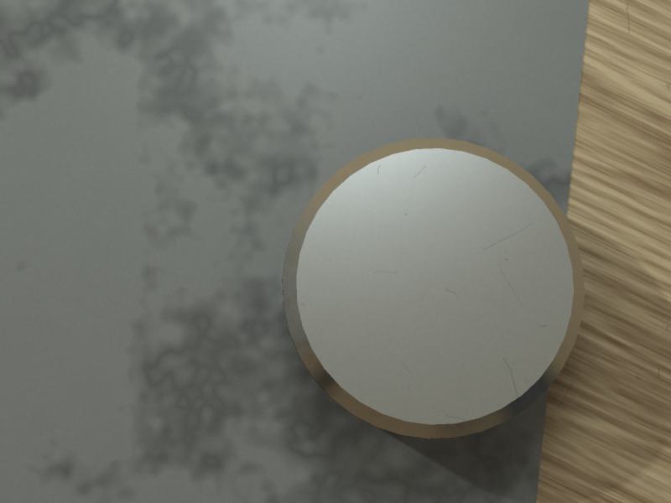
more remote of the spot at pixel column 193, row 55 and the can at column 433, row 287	The spot at pixel column 193, row 55
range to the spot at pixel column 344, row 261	0.287m
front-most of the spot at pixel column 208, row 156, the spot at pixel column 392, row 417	The spot at pixel column 392, row 417
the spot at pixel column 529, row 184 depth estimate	0.291m
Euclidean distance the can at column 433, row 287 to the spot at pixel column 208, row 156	0.088m
